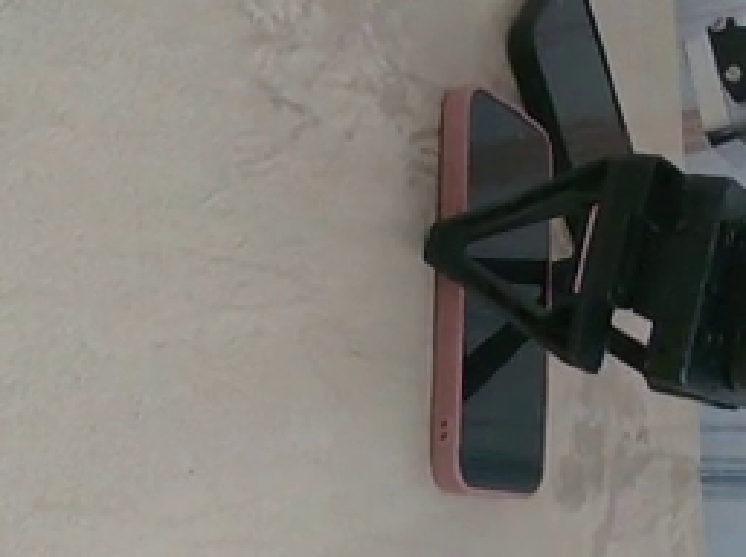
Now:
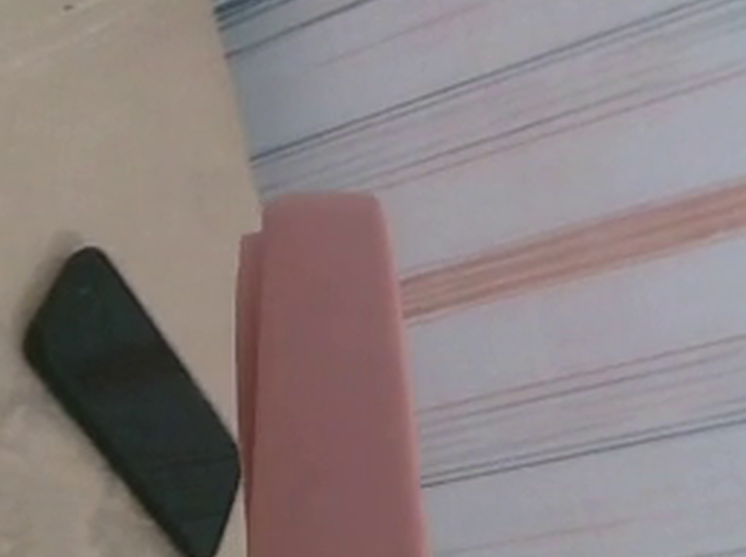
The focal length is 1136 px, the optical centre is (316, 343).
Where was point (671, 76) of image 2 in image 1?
out of view
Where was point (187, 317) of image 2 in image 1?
[616, 72]
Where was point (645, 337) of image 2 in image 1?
out of view
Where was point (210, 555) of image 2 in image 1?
hidden
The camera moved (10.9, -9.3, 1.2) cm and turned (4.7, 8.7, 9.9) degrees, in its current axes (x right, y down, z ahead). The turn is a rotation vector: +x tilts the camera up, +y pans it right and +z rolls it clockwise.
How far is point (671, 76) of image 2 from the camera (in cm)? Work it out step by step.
In image 1: out of view, so can't triangulate
Estimated depth ≈ 65.3 cm
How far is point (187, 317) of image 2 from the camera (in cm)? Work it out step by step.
In image 1: (616, 72)
Lens distortion: small
With the camera's turn undone = (616, 72) rotated by (-4.7, -8.7, -9.9) degrees = (394, 143)
Shift in x = 394 − 187 = 207 px
Pixels from centre = 394 − 316 = 78 px
Depth = (focal length × move right − pixels from centre × move ahead) / shift = (1136 × 10.9 − 78 × 1.2) / 207 = (12382.4 − 93.6) / 207 = 12288.8 / 207 = 59.4 cm
